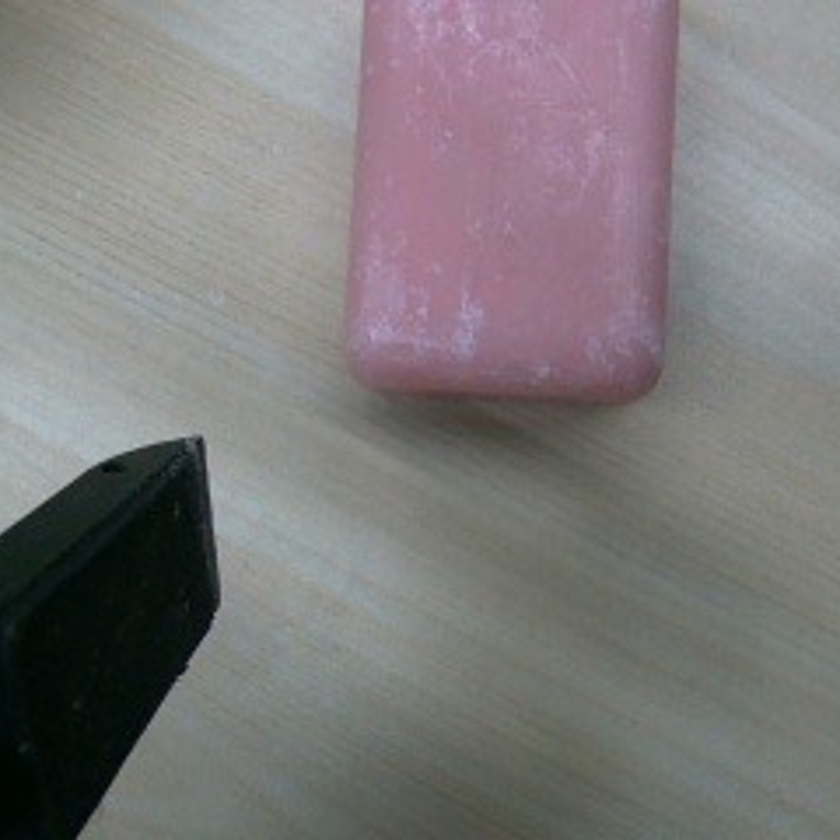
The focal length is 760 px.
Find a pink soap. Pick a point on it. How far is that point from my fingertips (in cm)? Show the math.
Where the fingertips would meet: pixel (559, 463), depth ≈ 11.2 cm
Pink soap: pixel (512, 194), depth ≈ 11.9 cm
Forward = object depth - fingertip depth = 11.9 - 11.2 = 0.7 cm
Right of the fingertips ≈ -0.7 cm
Down from the fingertips ≈ -4.2 cm
Distance = √(forward² + right² + down²) = √(0.7² + (-0.7)² + (-4.2)²) = 4.3 cm
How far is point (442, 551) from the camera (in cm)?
15.0
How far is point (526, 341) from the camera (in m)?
0.119
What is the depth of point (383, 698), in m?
0.149
